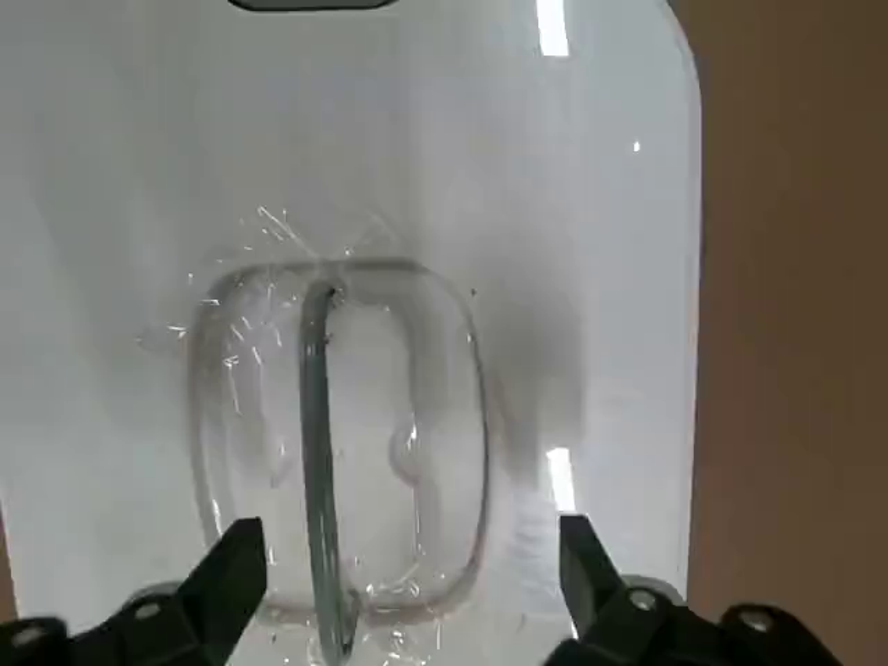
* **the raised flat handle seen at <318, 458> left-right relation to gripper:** left
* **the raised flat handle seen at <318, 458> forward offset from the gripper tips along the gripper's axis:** 0.018 meters
